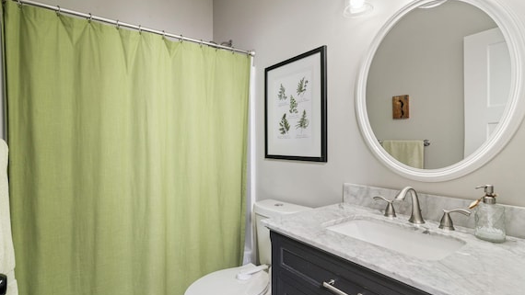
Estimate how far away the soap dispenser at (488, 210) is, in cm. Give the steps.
Endpoints: (489, 184), (490, 242)
Physical size ≈ 19.7 cm
Size in the image = √((490 - 489)² + (242 - 184)²) = 58 px
Focal length ≈ 250 px
Depth = focal length · physical size / size in the image = 250 · 19.7 / 58 = 84.9 cm
